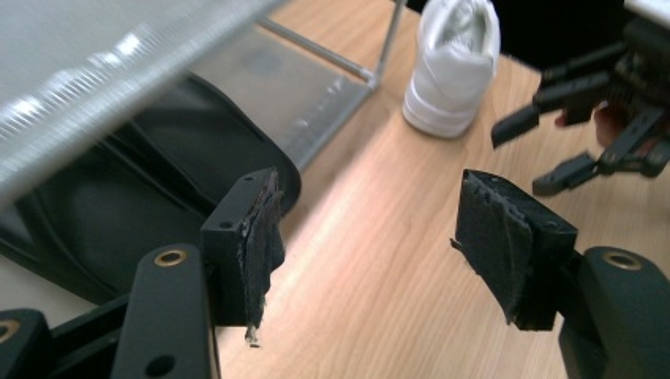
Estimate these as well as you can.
Depth reading at the spot at pixel <394, 177> in centimetres? Just the number. Answer: 36.5
The spot at pixel <568, 98> from the spot at pixel <511, 136>, distance in centimetres? Just the number. Answer: 4.7
Find the distance between the black shoes at pixel <119, 206> and the camera. Give it in centimetres. Just the number. Answer: 27.3
The spot at pixel <210, 240> is less than 4.3 centimeters from camera, true? Yes or no? Answer: no
What's the depth to the spot at pixel <511, 136> in centimetres? Just the number. Answer: 27.6
How far away does the spot at pixel <624, 112> sit from the point where this was shot in centimetres? Just the number. Answer: 25.7
From where this photo was taken, how far away is the spot at pixel <639, 105> in centimetres? Just the number. Answer: 23.4
Please estimate how far the black shoes at pixel <119, 206> lies from the spot at pixel <394, 177>. Give it in centimetres. Just the number. Answer: 25.4
